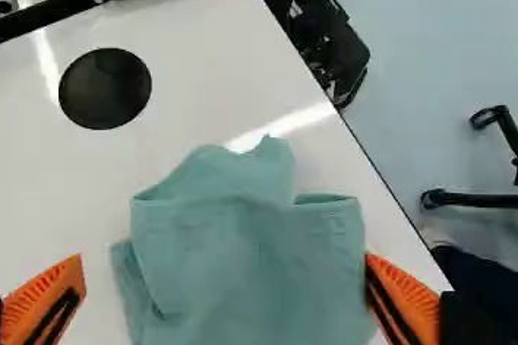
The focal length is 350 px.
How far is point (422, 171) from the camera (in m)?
1.139
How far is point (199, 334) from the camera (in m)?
0.235
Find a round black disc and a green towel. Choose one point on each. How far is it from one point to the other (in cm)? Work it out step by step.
Round black disc: at (106, 88), depth ≈ 33.8 cm
Green towel: at (239, 274), depth ≈ 22.8 cm
Offset across the image ≈ 19.5 cm
Depth offset = 33.8 - 22.8 = 11.0 cm
Distance = sqrt(offset across the image^2 + depth offset^2) = sqrt(19.5^2 + 11.0^2) = 22.4 cm
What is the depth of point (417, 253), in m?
0.291
